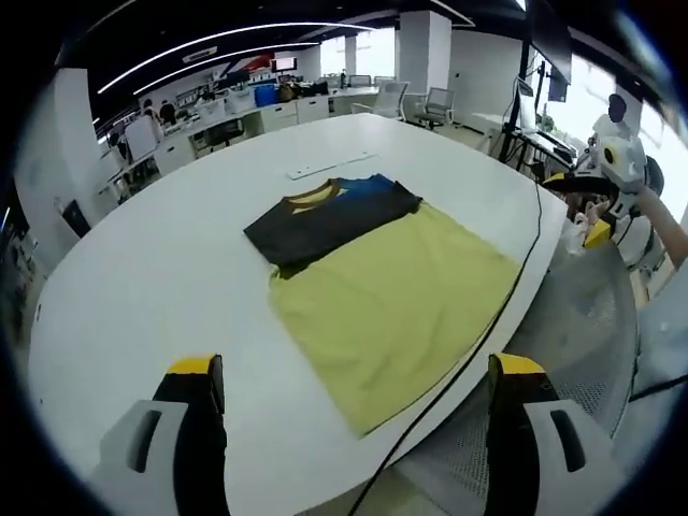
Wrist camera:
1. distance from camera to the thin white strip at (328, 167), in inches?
Close to 23.3 inches.
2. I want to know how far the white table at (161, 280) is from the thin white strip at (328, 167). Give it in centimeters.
Looks like 50.2 centimeters.
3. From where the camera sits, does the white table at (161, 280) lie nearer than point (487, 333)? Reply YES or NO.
NO
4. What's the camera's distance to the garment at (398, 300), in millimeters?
It's 299 millimeters away.
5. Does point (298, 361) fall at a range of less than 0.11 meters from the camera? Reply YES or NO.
NO
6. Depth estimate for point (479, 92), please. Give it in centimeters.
317.4 centimeters or so.
